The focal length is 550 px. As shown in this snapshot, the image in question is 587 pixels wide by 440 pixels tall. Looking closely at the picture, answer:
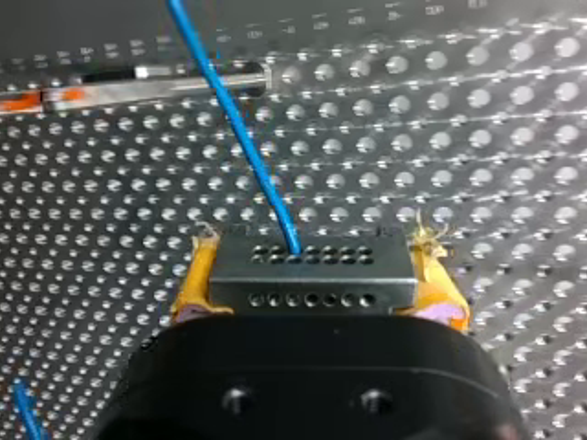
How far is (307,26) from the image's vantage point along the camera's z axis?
11.83 inches

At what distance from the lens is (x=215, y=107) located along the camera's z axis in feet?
1.101

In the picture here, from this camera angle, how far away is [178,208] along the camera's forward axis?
14.47 inches

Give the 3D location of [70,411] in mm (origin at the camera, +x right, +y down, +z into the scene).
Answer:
(-187, 161, 468)

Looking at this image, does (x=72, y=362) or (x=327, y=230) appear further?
(x=72, y=362)

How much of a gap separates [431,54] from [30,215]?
12.33 inches

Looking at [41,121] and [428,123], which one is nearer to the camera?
[428,123]

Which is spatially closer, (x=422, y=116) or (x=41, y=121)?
(x=422, y=116)

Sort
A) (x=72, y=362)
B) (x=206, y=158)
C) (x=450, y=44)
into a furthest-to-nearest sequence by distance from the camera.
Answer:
(x=72, y=362) > (x=206, y=158) > (x=450, y=44)

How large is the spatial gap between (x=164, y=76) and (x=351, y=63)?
0.119 m

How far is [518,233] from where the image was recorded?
0.940 feet

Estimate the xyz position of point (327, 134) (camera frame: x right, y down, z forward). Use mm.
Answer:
(19, -48, 313)

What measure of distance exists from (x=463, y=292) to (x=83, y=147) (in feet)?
0.874

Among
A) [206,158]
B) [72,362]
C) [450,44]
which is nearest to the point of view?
[450,44]

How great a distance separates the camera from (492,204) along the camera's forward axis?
287 millimetres

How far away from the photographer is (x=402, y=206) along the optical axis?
30.7 centimetres

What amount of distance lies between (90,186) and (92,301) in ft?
0.296

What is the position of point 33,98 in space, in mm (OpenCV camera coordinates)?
(-173, -81, 381)

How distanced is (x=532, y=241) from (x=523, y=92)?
3.00 inches

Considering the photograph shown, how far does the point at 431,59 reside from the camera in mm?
279

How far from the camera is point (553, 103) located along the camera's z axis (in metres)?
0.264

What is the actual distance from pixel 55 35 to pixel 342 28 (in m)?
0.195

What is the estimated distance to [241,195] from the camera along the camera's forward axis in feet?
1.135
